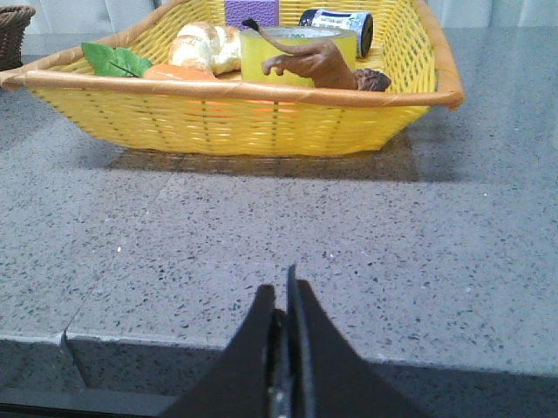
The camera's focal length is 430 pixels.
Say whether the blue-and-white can @ (336,19) is less than 61 cm from the pincer tips.
=> Yes.
Say whether the yellow basket @ (262,95) is less than 12 cm from the pincer tips.
=> No.
Say whether the tape @ (255,65) is less than 10 cm from the pincer tips.
=> No.
Say whether the green leaf @ (118,59) is less than 19 cm from the pincer tips.
=> No.
Say whether the brown toy animal @ (324,65) is less than 9.8 cm from the pincer tips.
=> No.
